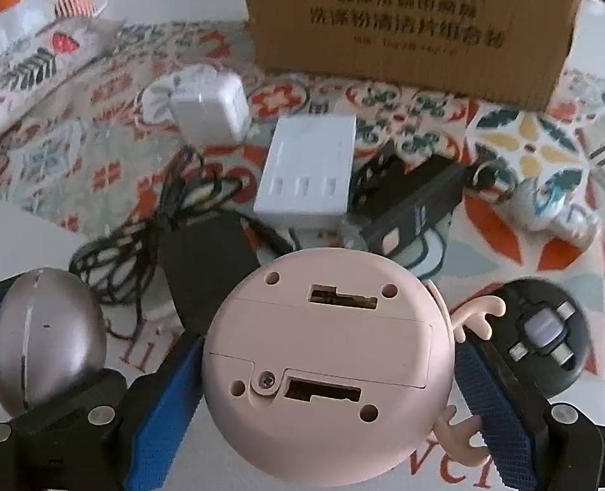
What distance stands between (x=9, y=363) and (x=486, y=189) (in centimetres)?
24.4

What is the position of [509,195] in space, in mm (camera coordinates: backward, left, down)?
(-194, -114, -27)

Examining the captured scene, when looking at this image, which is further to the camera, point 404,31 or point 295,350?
point 404,31

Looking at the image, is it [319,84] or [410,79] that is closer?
[410,79]

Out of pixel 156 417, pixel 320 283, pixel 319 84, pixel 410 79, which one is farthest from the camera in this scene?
pixel 319 84

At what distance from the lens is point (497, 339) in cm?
13.6

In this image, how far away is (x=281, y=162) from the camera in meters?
0.21

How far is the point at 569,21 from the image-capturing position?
167mm

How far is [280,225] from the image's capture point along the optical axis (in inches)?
8.18

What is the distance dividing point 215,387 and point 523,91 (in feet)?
0.86

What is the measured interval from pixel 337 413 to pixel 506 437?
0.131 feet

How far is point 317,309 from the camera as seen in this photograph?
0.334 ft

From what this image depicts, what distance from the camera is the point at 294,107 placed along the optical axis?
0.27m

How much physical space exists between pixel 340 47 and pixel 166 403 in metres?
0.25

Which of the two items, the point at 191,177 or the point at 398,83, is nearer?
the point at 191,177

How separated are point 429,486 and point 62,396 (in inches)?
5.44

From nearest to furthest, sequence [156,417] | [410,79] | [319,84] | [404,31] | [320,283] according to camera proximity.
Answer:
1. [156,417]
2. [320,283]
3. [404,31]
4. [410,79]
5. [319,84]

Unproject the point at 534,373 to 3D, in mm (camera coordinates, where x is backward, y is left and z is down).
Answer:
(-125, -87, 50)

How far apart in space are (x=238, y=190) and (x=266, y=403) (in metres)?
0.16

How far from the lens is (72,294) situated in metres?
0.12

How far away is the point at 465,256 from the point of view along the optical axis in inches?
7.34

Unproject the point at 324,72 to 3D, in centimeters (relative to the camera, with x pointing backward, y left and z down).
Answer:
(-28.0, -1.6, -13.2)

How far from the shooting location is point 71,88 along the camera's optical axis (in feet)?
1.18
